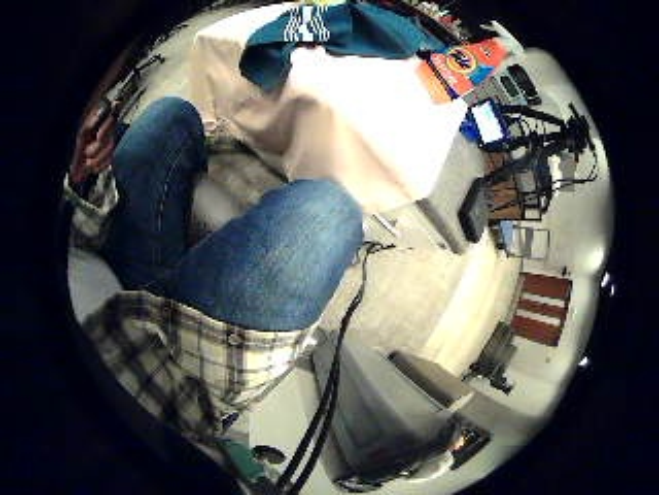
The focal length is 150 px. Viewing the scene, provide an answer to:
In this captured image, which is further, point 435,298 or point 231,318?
point 435,298

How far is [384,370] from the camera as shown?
61.9 centimetres

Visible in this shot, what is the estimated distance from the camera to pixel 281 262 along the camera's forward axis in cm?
15.9

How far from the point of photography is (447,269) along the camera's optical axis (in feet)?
3.624

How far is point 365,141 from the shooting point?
0.590ft

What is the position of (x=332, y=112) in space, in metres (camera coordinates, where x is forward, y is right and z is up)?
(0.168, -0.003, 0.165)

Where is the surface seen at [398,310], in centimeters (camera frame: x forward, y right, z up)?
(98.5, 45.0, -50.6)

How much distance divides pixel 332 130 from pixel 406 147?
0.349 ft

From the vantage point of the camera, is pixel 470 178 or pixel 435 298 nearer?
pixel 470 178

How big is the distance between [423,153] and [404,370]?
3.790 feet

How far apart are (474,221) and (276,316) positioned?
13.27 inches

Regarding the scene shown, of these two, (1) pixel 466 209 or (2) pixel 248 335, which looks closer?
(2) pixel 248 335

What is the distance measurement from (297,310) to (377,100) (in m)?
0.297

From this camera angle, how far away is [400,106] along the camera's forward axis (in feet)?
0.586

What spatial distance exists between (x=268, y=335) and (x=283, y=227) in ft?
0.405

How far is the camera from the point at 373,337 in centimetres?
93.6

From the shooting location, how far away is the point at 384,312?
0.962 metres

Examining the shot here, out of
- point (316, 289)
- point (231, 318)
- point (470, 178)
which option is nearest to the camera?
point (231, 318)

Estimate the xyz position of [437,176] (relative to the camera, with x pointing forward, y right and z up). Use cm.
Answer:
(20.5, 16.1, 9.7)

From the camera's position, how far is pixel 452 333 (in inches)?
44.63

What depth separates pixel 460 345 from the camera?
1.168 m

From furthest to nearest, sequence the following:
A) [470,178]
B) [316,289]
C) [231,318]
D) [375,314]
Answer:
[375,314] > [470,178] > [316,289] > [231,318]

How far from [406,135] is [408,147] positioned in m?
0.020
